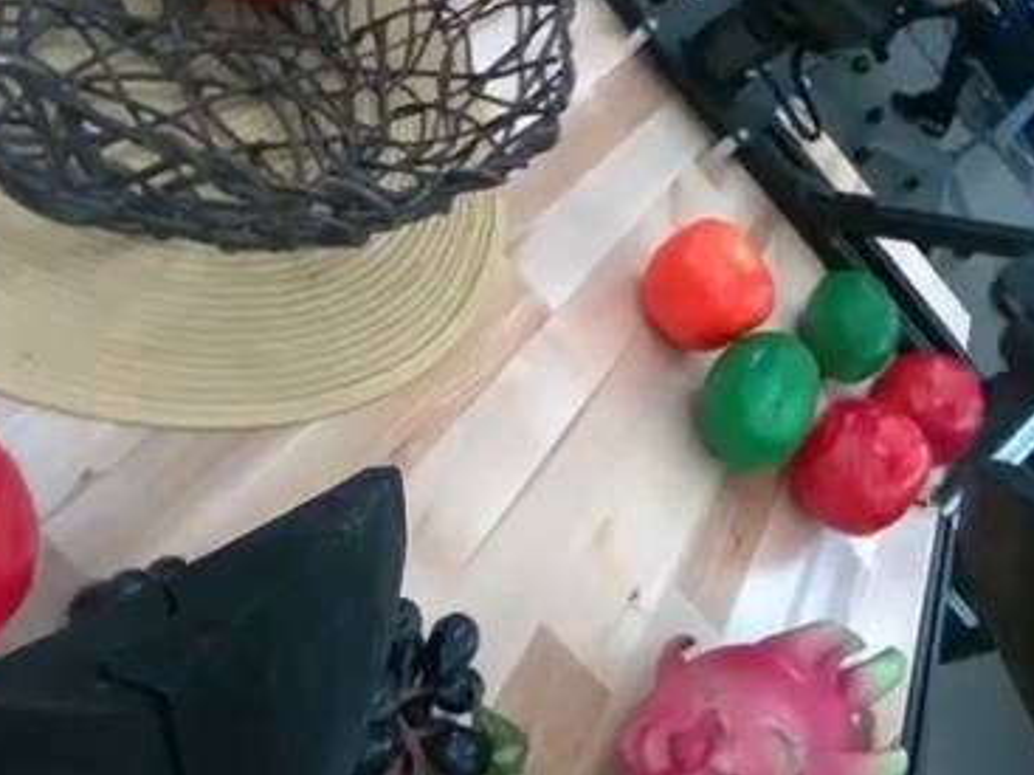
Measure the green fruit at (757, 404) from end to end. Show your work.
Actual span ≈ 7.7 cm
Endpoints: (757, 333), (757, 469)
Span in pixels = 469 - 333 = 136 px
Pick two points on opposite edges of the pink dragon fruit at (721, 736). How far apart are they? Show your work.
Actual span ≈ 10.4 cm
Endpoints: (620, 740), (866, 732)
Span in pixels = sqrt((866 - 620)^2 + (740 - 732)^2) = 246 px
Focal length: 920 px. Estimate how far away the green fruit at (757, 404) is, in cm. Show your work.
Depth = focal length * actual span / span in pixels = 920 * 7.7 / 136 = 52.1 cm
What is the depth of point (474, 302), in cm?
46.1
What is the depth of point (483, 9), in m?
0.470
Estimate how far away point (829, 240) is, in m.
0.755
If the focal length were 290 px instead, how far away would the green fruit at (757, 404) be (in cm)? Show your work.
Depth = focal length * actual span / span in pixels = 290 * 7.7 / 136 = 16.4 cm
